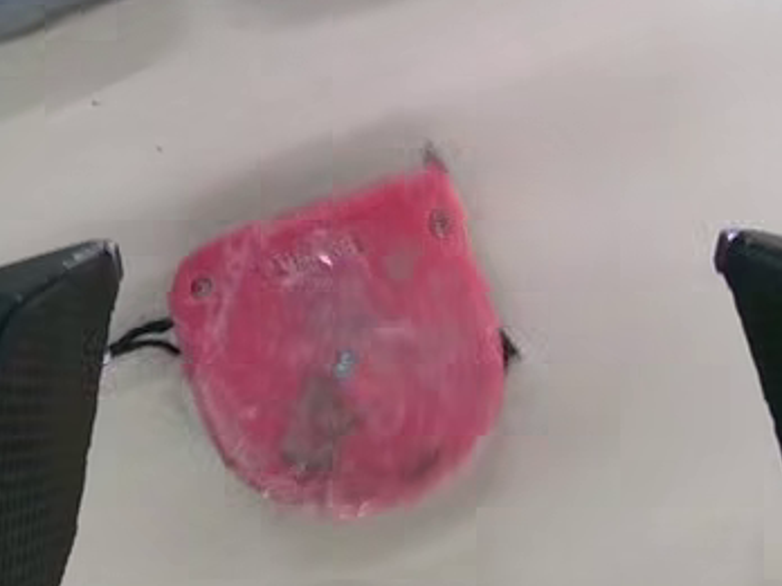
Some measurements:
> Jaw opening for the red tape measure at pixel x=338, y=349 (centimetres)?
5.6 cm
